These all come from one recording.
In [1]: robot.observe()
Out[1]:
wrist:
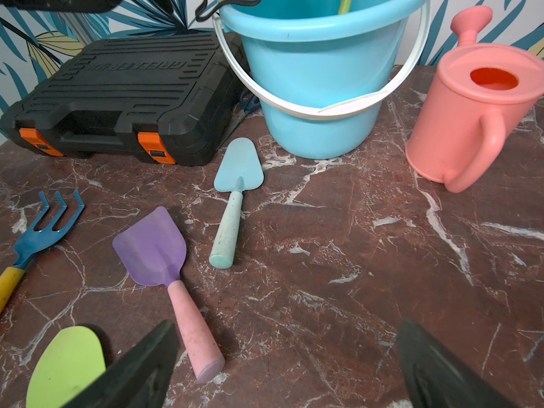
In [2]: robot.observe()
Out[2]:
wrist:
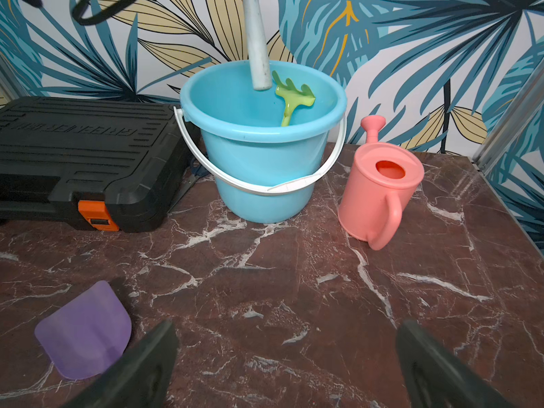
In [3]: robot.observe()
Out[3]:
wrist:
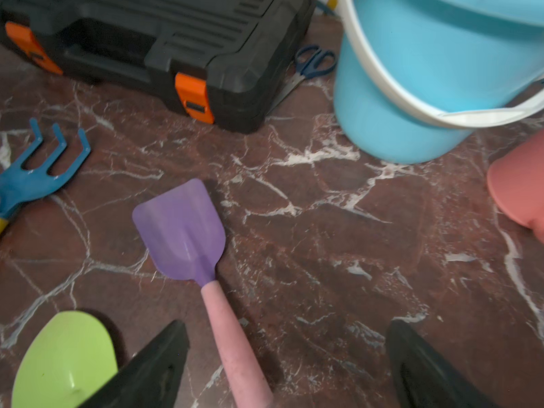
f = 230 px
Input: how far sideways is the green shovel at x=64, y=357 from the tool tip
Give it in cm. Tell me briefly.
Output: Best guess: 18.6 cm left.
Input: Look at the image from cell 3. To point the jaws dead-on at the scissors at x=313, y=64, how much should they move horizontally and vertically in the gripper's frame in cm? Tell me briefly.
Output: That's 4.0 cm right and 10.6 cm up.
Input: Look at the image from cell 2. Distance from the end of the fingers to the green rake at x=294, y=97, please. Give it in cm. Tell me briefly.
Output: 35.5 cm from the fingertips.
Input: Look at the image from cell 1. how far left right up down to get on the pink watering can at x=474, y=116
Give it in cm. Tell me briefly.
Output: 18.4 cm right and 5.6 cm up in the gripper's frame.
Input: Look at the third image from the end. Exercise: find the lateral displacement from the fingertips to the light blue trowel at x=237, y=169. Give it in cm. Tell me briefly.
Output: 7.5 cm left, approximately.
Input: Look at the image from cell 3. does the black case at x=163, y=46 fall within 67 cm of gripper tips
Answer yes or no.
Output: Yes
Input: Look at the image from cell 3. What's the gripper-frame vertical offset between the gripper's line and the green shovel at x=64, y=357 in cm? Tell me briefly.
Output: 10.6 cm down in the wrist view.
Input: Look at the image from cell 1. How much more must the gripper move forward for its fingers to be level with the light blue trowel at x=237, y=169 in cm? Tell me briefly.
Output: Close to 26.2 cm.
